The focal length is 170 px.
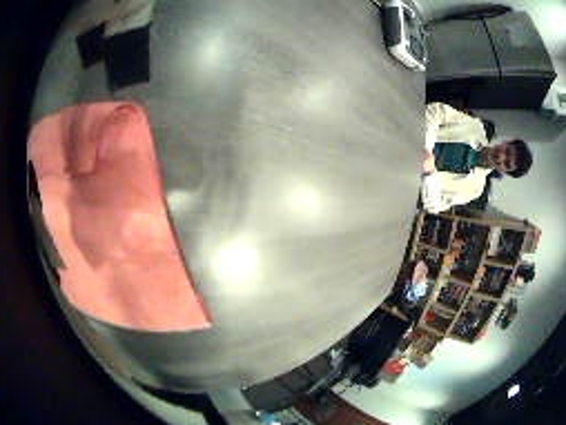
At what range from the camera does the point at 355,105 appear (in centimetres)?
19.9

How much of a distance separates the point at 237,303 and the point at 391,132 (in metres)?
0.39

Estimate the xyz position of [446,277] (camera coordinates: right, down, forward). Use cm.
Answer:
(160.8, 83.8, 122.6)

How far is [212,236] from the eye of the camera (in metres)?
0.17

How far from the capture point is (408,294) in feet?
3.66

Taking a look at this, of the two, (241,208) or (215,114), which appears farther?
(241,208)

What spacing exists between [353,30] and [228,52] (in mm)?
221

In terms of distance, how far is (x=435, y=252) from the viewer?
137.2 cm

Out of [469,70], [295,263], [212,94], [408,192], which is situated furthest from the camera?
[469,70]

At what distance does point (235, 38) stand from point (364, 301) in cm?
54.6

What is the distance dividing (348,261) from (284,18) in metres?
0.39

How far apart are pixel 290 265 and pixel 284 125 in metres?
0.18

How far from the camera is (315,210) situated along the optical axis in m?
0.22

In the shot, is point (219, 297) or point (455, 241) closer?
point (219, 297)

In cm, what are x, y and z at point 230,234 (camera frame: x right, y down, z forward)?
(-5.5, 2.4, 18.1)

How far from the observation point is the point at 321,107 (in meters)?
0.18

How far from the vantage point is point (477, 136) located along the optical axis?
15.64 inches

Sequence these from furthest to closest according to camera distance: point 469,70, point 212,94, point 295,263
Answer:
point 469,70 > point 295,263 > point 212,94

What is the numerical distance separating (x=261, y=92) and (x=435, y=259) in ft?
7.00

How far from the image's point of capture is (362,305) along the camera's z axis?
0.39 meters

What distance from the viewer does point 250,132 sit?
0.508 ft

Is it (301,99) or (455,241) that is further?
(455,241)

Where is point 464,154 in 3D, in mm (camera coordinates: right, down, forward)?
(890, -225, 477)
